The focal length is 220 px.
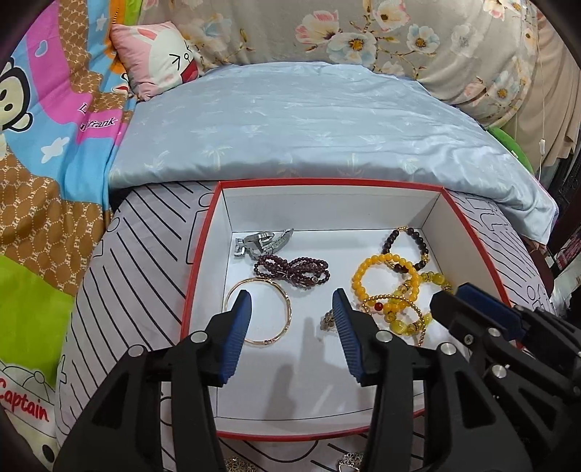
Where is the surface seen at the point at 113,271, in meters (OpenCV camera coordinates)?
(-0.193, 0.038, 0.185)

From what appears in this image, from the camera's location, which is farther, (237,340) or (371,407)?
(371,407)

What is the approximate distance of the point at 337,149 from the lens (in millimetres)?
285

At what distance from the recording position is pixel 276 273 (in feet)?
0.626

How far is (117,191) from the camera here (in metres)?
0.265

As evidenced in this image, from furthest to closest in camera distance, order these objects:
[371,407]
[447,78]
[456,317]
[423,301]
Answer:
[447,78]
[423,301]
[371,407]
[456,317]

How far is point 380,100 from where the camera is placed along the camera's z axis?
0.526m

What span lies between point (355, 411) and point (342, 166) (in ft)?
0.861

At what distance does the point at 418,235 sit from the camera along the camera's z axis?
0.226 meters

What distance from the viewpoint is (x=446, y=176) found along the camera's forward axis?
280 mm

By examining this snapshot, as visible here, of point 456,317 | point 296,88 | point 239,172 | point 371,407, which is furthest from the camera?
point 296,88

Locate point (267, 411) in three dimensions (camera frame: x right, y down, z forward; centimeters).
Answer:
(-1.6, 12.5, 12.2)

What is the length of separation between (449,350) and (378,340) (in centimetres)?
3.0

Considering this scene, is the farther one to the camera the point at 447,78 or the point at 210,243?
the point at 447,78

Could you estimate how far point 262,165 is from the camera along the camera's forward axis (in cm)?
26.3

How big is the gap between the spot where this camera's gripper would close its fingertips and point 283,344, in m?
0.056

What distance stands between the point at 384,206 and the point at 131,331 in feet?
0.892

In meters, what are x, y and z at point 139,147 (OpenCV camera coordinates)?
(-0.251, -0.147, 0.288)

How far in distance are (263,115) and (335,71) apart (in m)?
0.617

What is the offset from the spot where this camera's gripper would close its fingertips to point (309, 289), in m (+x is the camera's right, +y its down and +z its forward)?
(0.016, 0.012, 0.059)

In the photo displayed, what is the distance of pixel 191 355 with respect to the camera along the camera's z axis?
0.065 meters

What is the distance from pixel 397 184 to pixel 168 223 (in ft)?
0.824

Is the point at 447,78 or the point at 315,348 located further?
the point at 447,78

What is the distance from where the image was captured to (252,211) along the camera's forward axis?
20.9 centimetres

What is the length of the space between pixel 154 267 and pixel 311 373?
0.176 metres

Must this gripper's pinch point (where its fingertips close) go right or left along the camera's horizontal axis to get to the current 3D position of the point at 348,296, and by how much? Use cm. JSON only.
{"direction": "right", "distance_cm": 5.1}

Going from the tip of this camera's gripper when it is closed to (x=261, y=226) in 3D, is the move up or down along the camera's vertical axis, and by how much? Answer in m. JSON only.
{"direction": "up", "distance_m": 0.044}
